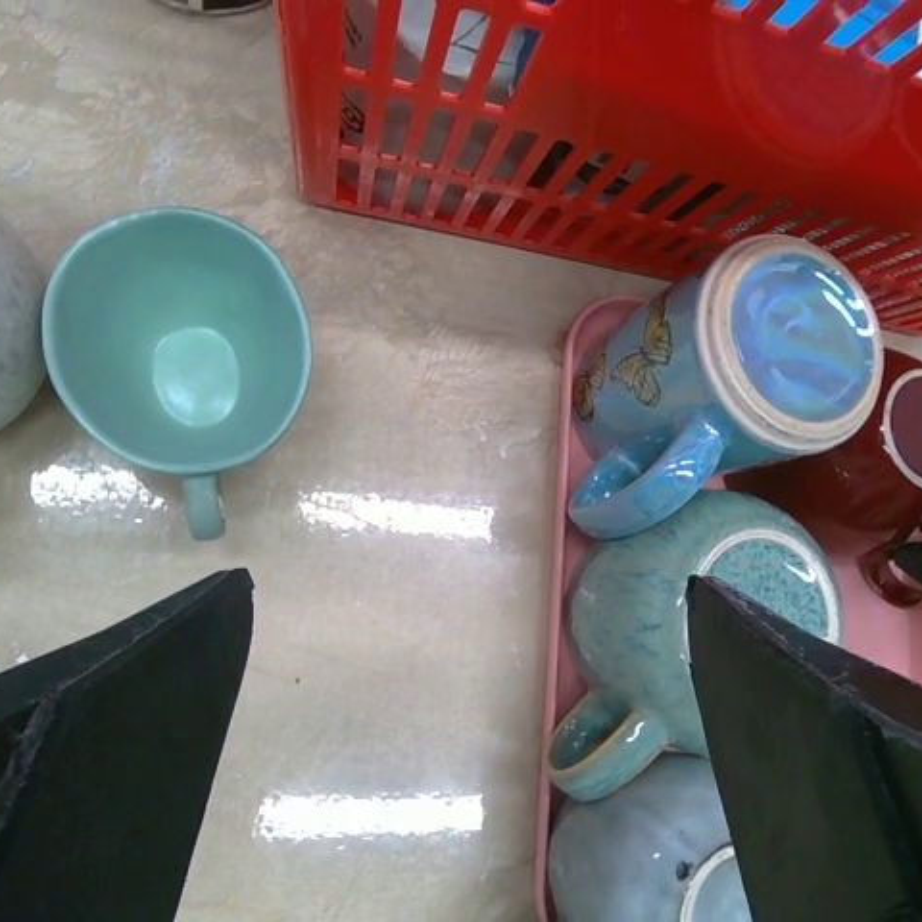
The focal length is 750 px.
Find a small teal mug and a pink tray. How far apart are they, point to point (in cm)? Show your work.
Small teal mug: at (177, 337), depth ≈ 30.6 cm
Pink tray: at (890, 634), depth ≈ 40.2 cm
Difference in the image plane ≈ 37.2 cm
Depth difference = 40.2 - 30.6 = 9.6 cm
Distance = √(difference in the image plane² + depth difference²) = √(37.2² + 9.6²) = 38.4 cm
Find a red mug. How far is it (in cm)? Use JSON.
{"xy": [890, 481], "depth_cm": 32.4}
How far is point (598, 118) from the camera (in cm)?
24.3
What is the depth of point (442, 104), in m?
0.243
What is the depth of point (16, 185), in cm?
30.1
